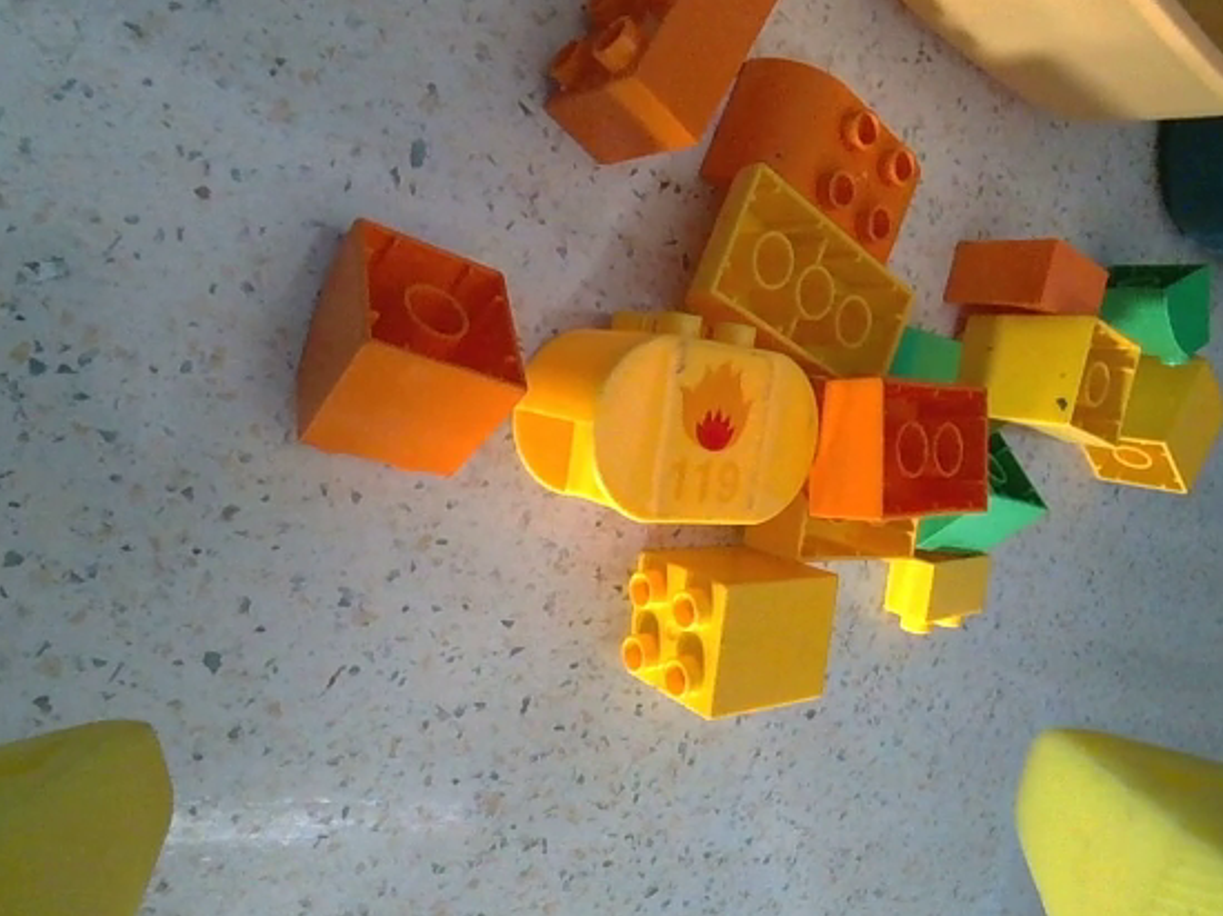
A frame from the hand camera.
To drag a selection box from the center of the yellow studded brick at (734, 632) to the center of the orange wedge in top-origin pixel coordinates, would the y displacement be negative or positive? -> negative
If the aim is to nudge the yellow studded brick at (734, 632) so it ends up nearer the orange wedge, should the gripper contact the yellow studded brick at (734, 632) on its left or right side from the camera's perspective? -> right
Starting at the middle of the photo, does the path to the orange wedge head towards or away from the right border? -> away from
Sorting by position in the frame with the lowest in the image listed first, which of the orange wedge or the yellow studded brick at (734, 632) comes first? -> the yellow studded brick
